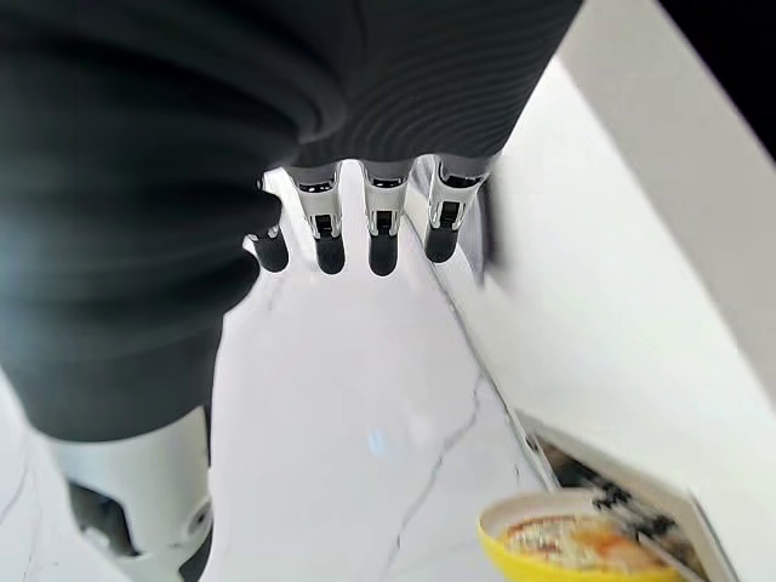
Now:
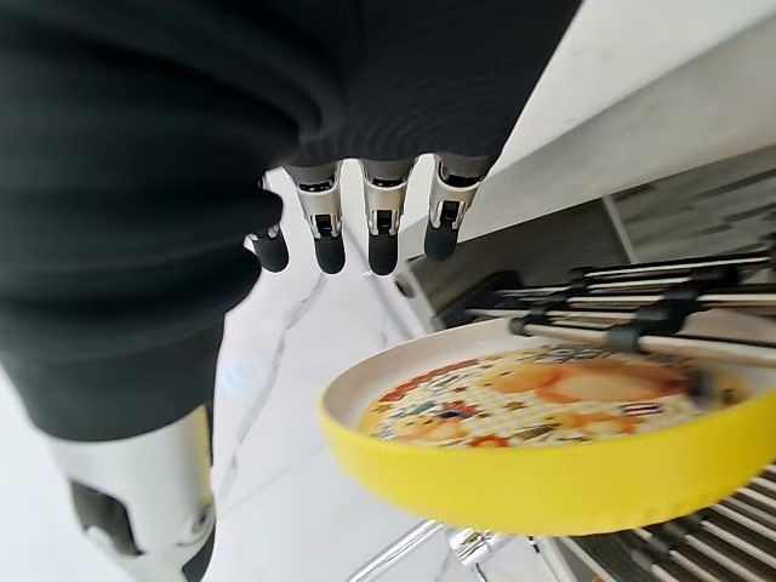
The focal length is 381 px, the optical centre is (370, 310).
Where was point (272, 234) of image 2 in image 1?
on the gripper
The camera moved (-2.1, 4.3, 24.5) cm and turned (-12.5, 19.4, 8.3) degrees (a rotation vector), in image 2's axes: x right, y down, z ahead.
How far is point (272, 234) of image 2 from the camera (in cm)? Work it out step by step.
Match in image 1: it moves with the camera, so can't triangulate
Depth ≈ 16.6 cm
